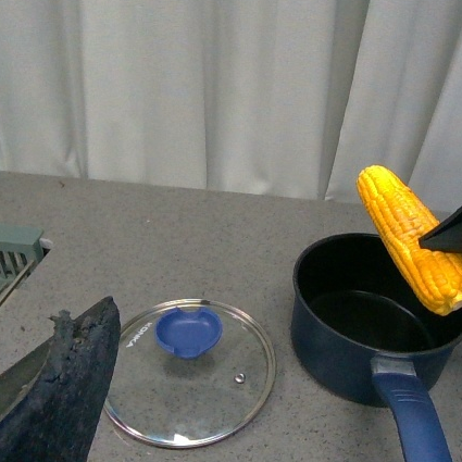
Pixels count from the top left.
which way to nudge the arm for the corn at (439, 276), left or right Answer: Right
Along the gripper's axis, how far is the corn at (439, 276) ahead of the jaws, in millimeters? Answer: 184 mm
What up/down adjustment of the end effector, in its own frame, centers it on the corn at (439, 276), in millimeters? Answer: Down: 121 mm
